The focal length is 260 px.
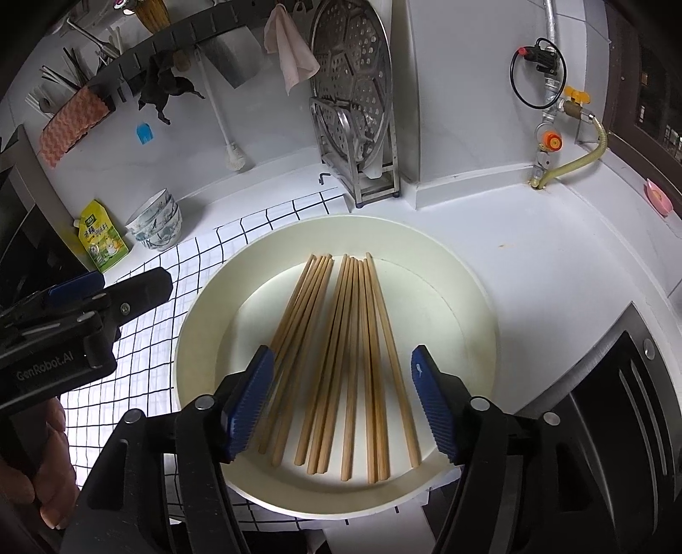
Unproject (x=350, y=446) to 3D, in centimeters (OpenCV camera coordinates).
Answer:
(0.7, 13.2, 19.4)

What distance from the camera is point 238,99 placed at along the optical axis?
0.39 m

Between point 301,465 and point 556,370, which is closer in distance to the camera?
point 301,465

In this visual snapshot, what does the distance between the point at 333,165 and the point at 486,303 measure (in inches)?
16.57

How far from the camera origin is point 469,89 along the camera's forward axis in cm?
26.4

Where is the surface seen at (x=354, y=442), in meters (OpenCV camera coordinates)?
(0.010, 0.129, 0.197)

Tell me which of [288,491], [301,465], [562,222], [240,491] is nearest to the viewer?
[240,491]

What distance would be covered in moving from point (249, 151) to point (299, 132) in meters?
0.12

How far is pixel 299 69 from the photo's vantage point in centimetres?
31.5

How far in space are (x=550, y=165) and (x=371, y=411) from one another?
504 millimetres

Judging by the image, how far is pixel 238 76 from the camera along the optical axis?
33.3 cm

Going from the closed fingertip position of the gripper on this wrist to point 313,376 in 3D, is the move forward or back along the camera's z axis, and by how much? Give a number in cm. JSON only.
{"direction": "forward", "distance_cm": 10.9}

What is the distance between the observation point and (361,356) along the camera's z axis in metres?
0.24

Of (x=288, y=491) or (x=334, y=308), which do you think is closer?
(x=288, y=491)

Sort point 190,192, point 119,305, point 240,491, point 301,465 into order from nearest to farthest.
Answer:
point 119,305, point 240,491, point 301,465, point 190,192

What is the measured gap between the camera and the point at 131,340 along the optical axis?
33.0 centimetres

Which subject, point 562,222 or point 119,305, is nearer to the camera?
point 119,305

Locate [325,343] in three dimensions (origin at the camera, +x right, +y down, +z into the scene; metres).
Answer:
(-0.016, 0.052, 0.256)

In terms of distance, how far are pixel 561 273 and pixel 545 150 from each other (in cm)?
23.2

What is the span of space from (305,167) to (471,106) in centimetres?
38.3

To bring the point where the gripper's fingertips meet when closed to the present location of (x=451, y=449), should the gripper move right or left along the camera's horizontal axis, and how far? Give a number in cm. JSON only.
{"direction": "right", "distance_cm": 3.2}

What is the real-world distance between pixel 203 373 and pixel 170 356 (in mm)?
120

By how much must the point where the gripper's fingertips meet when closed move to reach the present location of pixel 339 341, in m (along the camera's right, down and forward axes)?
(-0.004, 0.014, 0.126)

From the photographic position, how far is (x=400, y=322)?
0.852 ft

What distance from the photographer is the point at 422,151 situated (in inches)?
13.16

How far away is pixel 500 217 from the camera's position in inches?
14.35

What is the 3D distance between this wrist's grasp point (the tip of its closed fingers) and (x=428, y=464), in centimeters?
12.3
